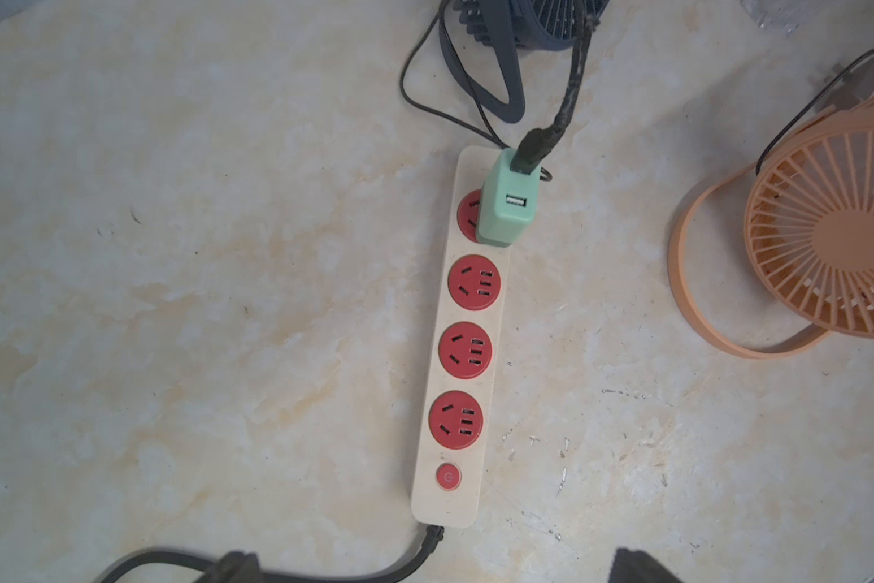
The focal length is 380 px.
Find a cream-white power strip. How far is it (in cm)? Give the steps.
Pixel: (460, 365)
Edges: (433, 332), (498, 341)
Size in pixels = √((498 − 433)² + (341 − 332)²) = 66 px
Actual size ≈ 4.5 cm
Depth = focal length × actual size ÷ size in pixels = 380 × 4.5 ÷ 66 = 25.9 cm
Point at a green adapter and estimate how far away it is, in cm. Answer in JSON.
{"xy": [505, 209], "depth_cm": 21.7}
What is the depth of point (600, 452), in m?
0.286
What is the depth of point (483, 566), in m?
0.277
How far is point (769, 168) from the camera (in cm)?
24.4
